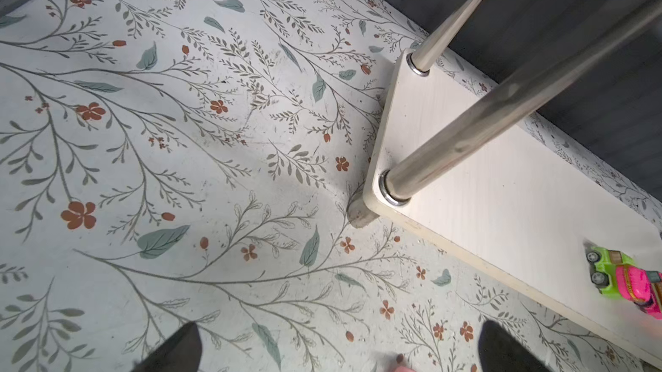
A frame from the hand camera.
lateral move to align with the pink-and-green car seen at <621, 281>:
right 0.275 m
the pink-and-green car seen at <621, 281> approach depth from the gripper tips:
0.140 m
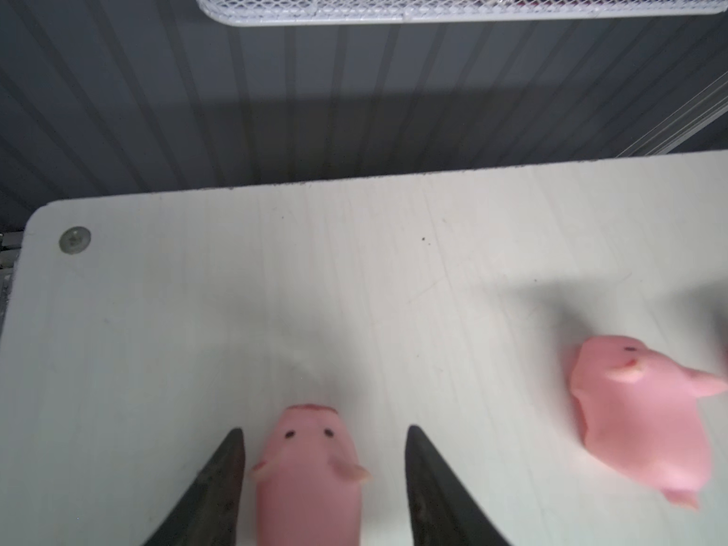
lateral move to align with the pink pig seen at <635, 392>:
right 0.103 m
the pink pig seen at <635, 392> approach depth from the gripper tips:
0.013 m
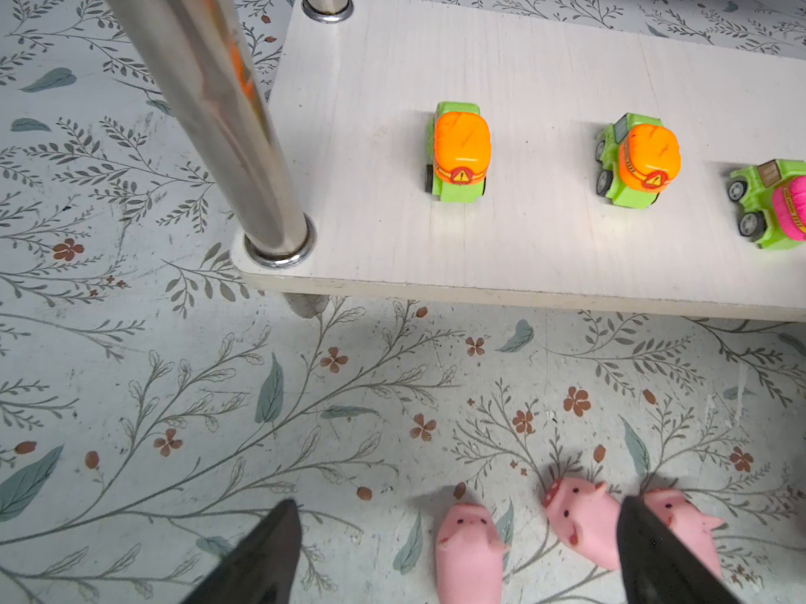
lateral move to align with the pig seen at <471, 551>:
right 0.007 m
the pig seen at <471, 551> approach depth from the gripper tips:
0.050 m
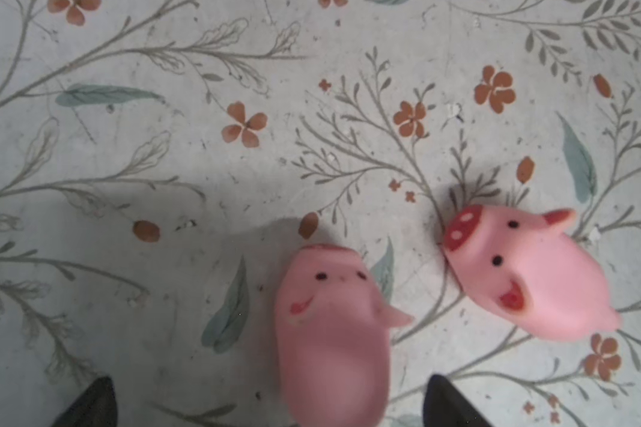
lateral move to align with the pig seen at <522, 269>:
right 0.072 m
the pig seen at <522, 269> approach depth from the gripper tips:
0.027 m
